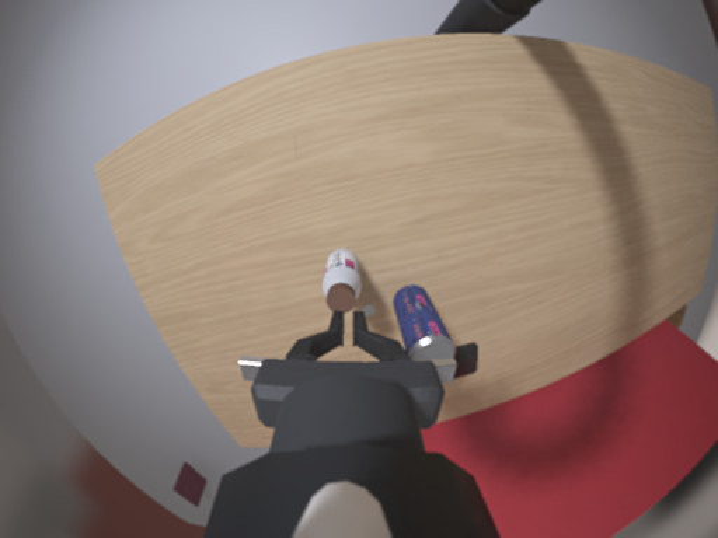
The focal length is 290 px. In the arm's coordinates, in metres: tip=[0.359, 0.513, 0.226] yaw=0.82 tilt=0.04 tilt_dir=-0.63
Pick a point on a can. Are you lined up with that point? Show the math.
Can: at (421, 325)
Where the gripper would land: (349, 235)
Offset right in the image: about 0.080 m
Offset up in the image: about -0.069 m
Image right, in the arm's axes = (cos(yaw), sin(yaw)) = (cos(0.82), sin(0.82)) = (0.682, 0.731)
Image up, in the arm's axes = (-sin(yaw), cos(yaw)) = (-0.731, 0.682)
Move = offset right * image right + offset up * image up = 0.080 * (0.682, 0.731) + (-0.069) * (-0.731, 0.682) = (0.105, 0.011) m
Target = tip + move = (0.359, 0.513) + (0.105, 0.011) = (0.464, 0.524) m
Length of the move = sqrt(0.105^2 + 0.011^2) = 0.106 m
Lined up (within 0.02 m)? 0.106 >= 0.02, so no
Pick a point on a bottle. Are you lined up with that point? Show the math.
Bottle: at (341, 280)
Where the gripper would land: (349, 235)
Offset right in the image: about -0.007 m
Offset up in the image: about -0.025 m
Image right, in the arm's axes = (cos(yaw), sin(yaw)) = (cos(0.82), sin(0.82)) = (0.682, 0.731)
Image up, in the arm's axes = (-sin(yaw), cos(yaw)) = (-0.731, 0.682)
Move = offset right * image right + offset up * image up = -0.007 * (0.682, 0.731) + (-0.025) * (-0.731, 0.682) = (0.014, -0.022) m
Target = tip + move = (0.359, 0.513) + (0.014, -0.022) = (0.373, 0.491) m
Length of the move = sqrt(0.014^2 + (-0.022)^2) = 0.026 m
Lined up (within 0.02 m)? 0.026 >= 0.02, so no
